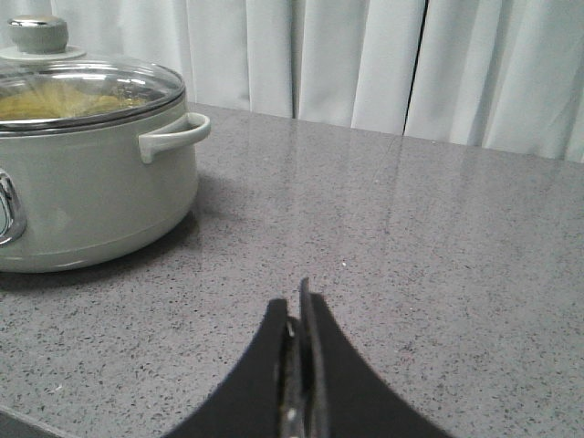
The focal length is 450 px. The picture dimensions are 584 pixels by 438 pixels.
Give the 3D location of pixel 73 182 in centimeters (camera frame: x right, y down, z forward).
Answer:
(-16.3, -1.9, 34.2)

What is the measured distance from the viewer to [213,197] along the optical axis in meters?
0.529

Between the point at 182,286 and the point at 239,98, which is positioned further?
the point at 239,98

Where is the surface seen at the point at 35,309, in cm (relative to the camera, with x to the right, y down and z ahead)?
(-19.8, 7.9, 35.3)

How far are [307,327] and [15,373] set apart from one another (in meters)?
0.289

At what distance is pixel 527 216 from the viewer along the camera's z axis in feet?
1.718

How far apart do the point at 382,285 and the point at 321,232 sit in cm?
9.8

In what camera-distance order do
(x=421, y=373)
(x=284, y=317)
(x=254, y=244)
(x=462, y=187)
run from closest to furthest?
(x=284, y=317) → (x=421, y=373) → (x=254, y=244) → (x=462, y=187)

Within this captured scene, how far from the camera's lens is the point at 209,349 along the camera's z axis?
32.5 centimetres

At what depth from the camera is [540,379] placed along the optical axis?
315 millimetres

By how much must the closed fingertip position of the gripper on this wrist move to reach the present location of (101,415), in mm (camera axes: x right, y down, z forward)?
(-118, 95, 160)

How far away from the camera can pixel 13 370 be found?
30.3 cm

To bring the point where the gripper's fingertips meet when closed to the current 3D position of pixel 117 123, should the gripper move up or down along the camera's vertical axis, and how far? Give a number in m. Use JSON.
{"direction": "up", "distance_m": 0.096}

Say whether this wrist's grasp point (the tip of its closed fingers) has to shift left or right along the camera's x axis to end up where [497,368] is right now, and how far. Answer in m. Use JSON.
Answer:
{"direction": "right", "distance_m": 0.145}

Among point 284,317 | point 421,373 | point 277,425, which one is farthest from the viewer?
point 421,373

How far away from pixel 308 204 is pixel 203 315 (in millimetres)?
211

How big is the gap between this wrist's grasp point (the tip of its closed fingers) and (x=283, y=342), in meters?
0.028

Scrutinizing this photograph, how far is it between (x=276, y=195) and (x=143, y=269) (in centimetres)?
19.3

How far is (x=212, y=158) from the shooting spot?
2.077 ft

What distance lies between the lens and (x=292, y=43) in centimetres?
76.9

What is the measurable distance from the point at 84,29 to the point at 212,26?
0.290m

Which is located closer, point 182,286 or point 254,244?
point 182,286

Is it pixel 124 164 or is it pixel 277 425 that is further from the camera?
pixel 124 164

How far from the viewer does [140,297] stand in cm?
37.0

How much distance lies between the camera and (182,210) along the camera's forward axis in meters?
0.436

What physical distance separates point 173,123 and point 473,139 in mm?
517

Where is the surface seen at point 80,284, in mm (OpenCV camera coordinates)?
(-176, 64, 381)
